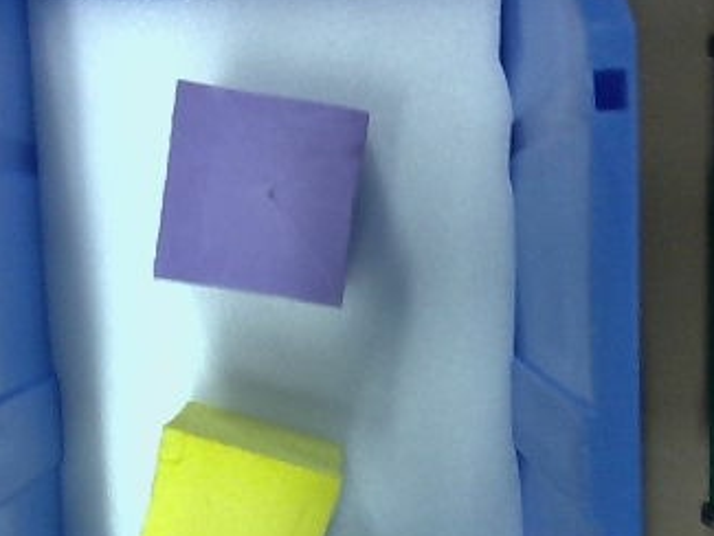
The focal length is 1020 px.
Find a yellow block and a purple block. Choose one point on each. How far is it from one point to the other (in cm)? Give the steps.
Yellow block: pixel (244, 495), depth ≈ 32.8 cm
Purple block: pixel (264, 165), depth ≈ 31.4 cm
Gap across the image ≈ 10.4 cm
Depth gap = 32.8 − 31.4 = 1.4 cm
Straight-line distance = √(gap across the image² + depth gap²) = √(10.4² + 1.4²) = 10.5 cm
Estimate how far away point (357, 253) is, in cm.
37.4
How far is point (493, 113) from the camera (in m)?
0.365
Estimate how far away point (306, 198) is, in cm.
31.5
